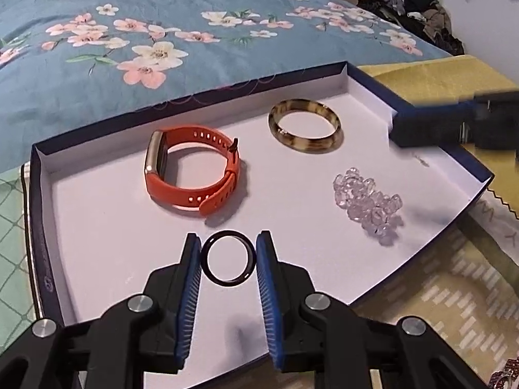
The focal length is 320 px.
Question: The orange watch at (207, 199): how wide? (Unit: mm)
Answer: 61 millimetres

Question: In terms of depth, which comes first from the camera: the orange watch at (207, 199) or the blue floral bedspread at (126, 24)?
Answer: The orange watch

